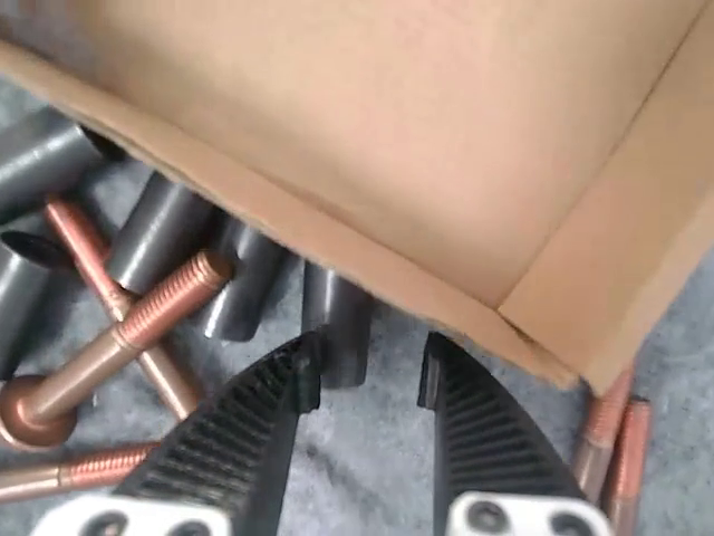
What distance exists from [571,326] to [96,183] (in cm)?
13.2

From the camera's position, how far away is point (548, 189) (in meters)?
0.146

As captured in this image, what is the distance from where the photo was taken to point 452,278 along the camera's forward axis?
0.150 m

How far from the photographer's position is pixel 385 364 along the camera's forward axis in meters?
0.149

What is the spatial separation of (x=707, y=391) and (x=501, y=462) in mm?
107

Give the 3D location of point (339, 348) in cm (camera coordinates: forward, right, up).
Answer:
(13.7, -0.3, -2.3)

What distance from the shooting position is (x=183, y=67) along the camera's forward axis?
14.1 centimetres

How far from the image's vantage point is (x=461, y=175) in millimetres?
146

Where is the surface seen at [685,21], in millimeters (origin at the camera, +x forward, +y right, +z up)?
(139, 92, 67)

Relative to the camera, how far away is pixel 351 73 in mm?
142

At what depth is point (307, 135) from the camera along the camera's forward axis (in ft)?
0.474

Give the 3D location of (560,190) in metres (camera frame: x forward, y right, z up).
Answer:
(0.146, 0.060, 0.021)

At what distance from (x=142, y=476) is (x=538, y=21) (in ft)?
0.473

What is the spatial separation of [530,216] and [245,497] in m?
0.109

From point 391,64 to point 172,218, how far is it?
0.240ft

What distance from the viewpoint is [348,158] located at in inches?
5.72

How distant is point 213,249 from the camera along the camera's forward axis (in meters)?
0.137

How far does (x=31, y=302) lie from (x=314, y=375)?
0.270 ft
